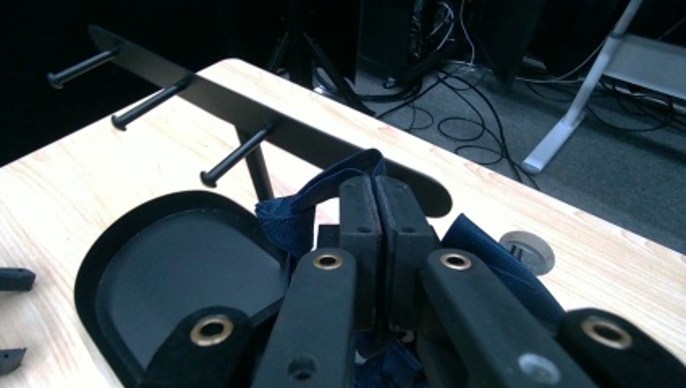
depth from camera for the spot at x=123, y=21
37.6 inches
Depth to the spot at x=525, y=89, please.
65.0 inches
Need the farther of the spot at x=199, y=105 and the spot at x=667, y=101 from the camera.
the spot at x=667, y=101
please estimate depth for the spot at x=534, y=198
14.7 inches
Who's farther from the camera here, the spot at x=411, y=16 or the spot at x=481, y=212?
the spot at x=411, y=16
